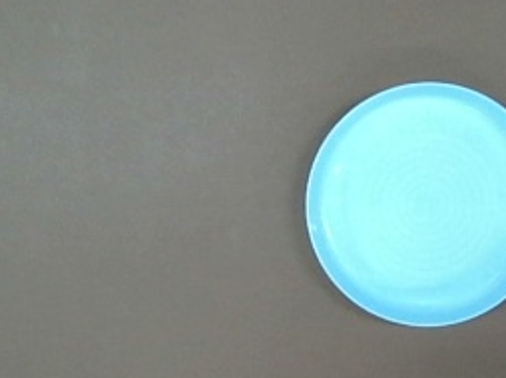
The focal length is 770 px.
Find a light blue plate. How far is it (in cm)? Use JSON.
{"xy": [427, 193], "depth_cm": 60.1}
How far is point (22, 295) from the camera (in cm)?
61.3
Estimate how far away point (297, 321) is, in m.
0.614
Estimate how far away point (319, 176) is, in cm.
59.2
